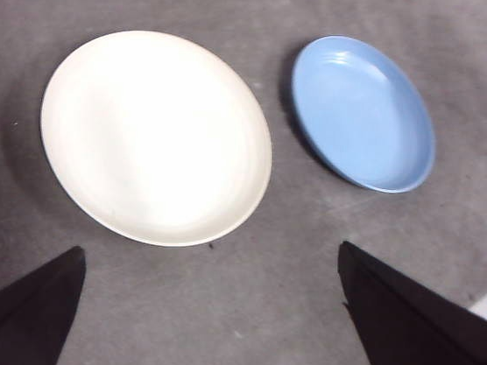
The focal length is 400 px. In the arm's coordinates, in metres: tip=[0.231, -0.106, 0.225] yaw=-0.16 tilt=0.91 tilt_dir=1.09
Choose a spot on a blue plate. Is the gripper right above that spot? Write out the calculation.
Blue plate: pixel (365, 120)
Where the gripper would land: (112, 325)
Gap right in the picture ≈ 0.277 m
Gap up in the picture ≈ 0.239 m
Picture right, in the arm's axes = (cos(yaw), sin(yaw)) = (cos(-0.16), sin(-0.16)) = (0.987, -0.159)
Picture up, in the arm's axes = (-sin(yaw), cos(yaw)) = (0.159, 0.987)
Move = gap right * picture right + gap up * picture up = 0.277 * (0.987, -0.159) + 0.239 * (0.159, 0.987) = (0.311, 0.192) m
Goal = tip + move = (0.231, -0.106) + (0.311, 0.192) = (0.542, 0.086) m
Length of the move = sqrt(0.311^2 + 0.192^2) = 0.365 m
Lined up (within 0.02 m)? 0.365 >= 0.02, so no
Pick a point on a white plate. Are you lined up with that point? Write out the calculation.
White plate: pixel (155, 132)
Where the gripper would land: (112, 325)
Gap right in the picture ≈ 0.018 m
Gap up in the picture ≈ 0.162 m
Picture right, in the arm's axes = (cos(yaw), sin(yaw)) = (cos(-0.16), sin(-0.16)) = (0.987, -0.159)
Picture up, in the arm's axes = (-sin(yaw), cos(yaw)) = (0.159, 0.987)
Move = gap right * picture right + gap up * picture up = 0.018 * (0.987, -0.159) + 0.162 * (0.159, 0.987) = (0.044, 0.157) m
Goal = tip + move = (0.231, -0.106) + (0.044, 0.157) = (0.275, 0.051) m
Length of the move = sqrt(0.044^2 + 0.157^2) = 0.163 m
Lined up (within 0.02 m)? 0.163 >= 0.02, so no
